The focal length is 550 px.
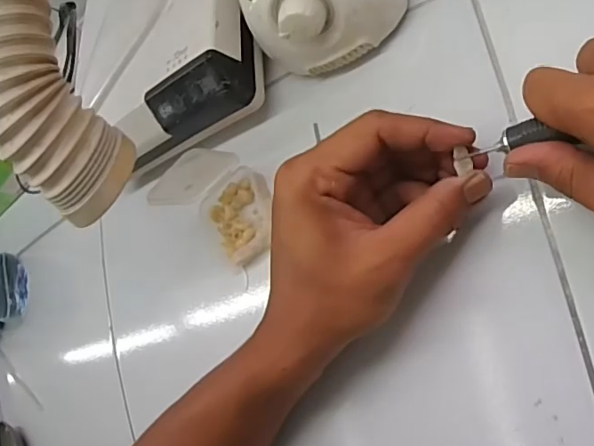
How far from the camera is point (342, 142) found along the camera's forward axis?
25.5 cm

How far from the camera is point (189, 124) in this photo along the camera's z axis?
38.1 centimetres

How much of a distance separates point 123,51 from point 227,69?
0.117 meters

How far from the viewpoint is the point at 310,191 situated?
0.843ft

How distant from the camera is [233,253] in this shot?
37.9 cm

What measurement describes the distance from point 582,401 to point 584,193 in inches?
4.31

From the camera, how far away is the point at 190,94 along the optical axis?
35.8cm

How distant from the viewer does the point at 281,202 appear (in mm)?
265

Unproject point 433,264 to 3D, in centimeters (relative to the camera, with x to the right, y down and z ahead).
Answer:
(7.4, 2.3, 29.0)

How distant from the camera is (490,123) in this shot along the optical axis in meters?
0.283

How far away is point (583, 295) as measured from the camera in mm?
242

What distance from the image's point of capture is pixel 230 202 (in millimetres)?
388

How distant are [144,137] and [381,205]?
0.640 ft

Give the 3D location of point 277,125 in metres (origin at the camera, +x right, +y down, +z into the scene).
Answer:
(-0.015, -0.068, 0.386)

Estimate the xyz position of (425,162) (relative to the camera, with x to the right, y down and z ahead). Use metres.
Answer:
(0.066, -0.032, 0.277)
